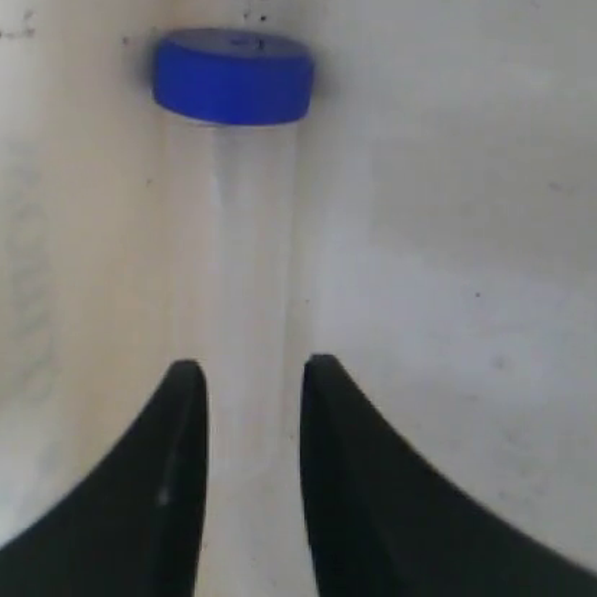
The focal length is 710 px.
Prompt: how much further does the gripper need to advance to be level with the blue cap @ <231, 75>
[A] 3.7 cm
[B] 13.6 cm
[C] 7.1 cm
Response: A

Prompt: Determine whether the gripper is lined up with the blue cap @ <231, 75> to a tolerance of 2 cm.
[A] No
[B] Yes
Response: A

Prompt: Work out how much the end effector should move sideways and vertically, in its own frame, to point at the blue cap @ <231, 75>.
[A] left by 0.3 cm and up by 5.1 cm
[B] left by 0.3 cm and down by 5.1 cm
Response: A

